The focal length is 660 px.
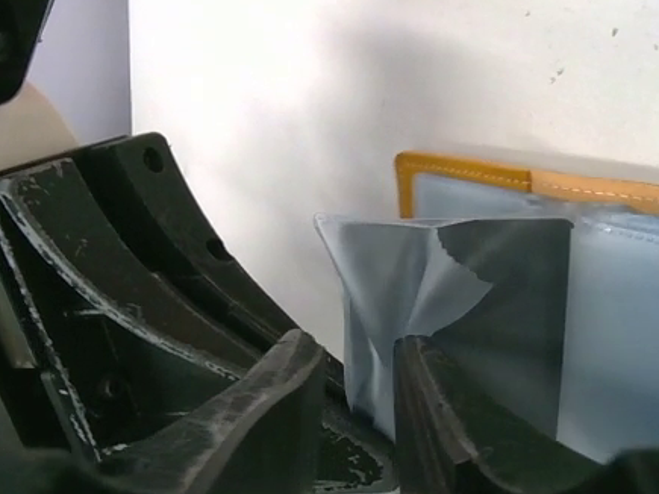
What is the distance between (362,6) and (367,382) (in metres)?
0.144

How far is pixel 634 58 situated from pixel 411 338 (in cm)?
8.0

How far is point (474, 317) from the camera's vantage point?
14.4 centimetres

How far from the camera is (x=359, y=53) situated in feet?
0.797

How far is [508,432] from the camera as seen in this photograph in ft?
0.278

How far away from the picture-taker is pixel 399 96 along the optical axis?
0.224m

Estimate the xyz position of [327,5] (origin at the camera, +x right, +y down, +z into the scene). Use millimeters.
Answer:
(0, -94, 258)

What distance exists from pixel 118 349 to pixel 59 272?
28 millimetres

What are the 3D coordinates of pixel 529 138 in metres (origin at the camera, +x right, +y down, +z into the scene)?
(0.054, -0.029, 0.173)

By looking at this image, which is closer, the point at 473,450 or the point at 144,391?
the point at 473,450

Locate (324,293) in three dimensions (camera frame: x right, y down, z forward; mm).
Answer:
(-1, 21, 292)

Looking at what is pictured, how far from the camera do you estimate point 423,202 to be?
21.3 centimetres

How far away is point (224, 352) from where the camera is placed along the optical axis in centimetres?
17.0

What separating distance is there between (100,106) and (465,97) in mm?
476

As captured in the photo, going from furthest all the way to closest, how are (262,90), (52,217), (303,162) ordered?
(262,90) → (303,162) → (52,217)

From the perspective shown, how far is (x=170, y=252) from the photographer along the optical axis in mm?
186

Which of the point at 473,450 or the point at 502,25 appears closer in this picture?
the point at 473,450

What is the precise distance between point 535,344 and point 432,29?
0.108m

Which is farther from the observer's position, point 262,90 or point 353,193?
point 262,90

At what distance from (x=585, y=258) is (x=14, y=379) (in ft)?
0.483

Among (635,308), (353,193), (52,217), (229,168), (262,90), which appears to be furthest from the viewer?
(229,168)

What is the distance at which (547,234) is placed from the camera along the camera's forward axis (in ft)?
0.474

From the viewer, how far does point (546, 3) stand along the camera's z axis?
163mm
